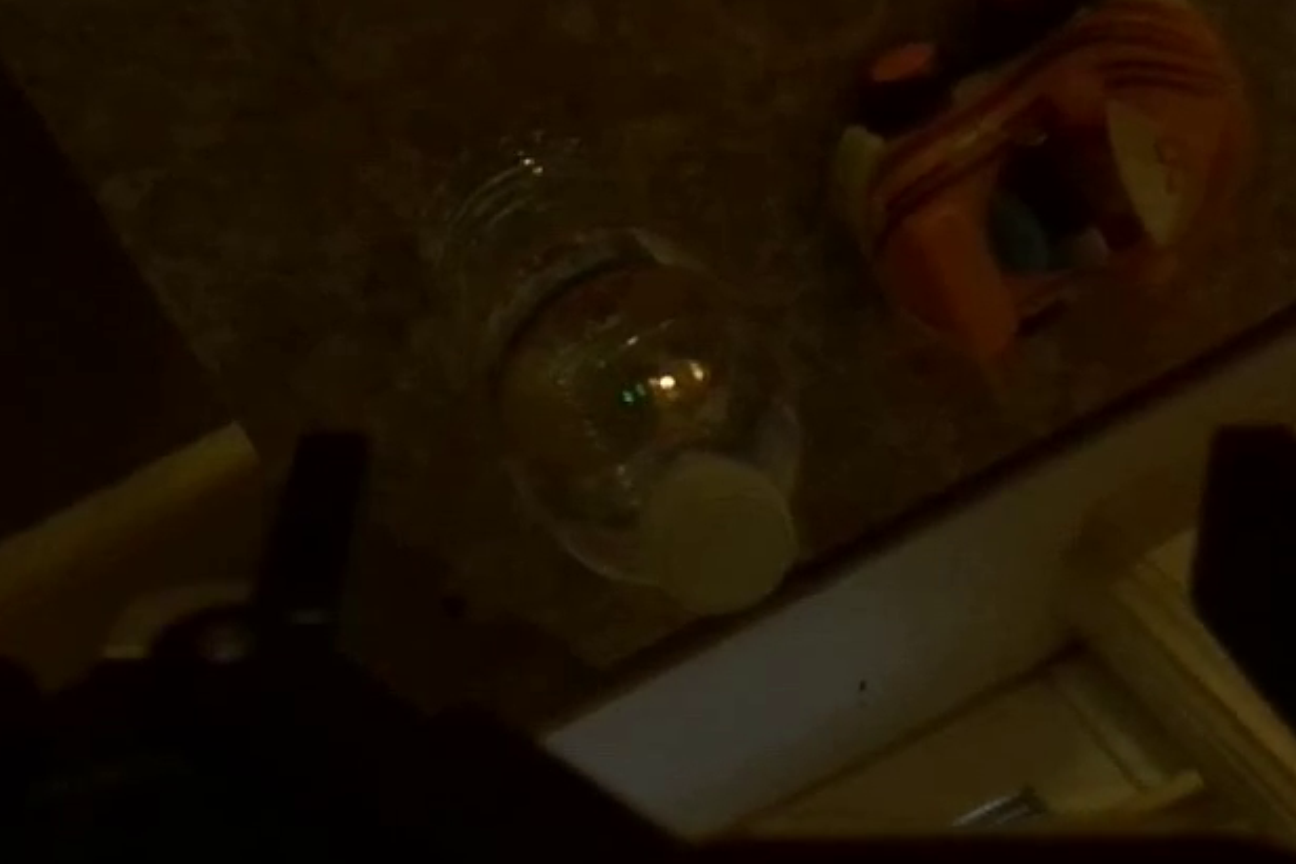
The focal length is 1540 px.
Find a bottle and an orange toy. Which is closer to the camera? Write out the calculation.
Bottle: at (613, 347), depth ≈ 31.3 cm
Orange toy: at (1034, 179), depth ≈ 42.3 cm
Comparison: 31.3 < 42.3
Closer: bottle
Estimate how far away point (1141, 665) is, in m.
0.565
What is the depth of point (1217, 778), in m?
0.517
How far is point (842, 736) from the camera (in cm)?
60.5
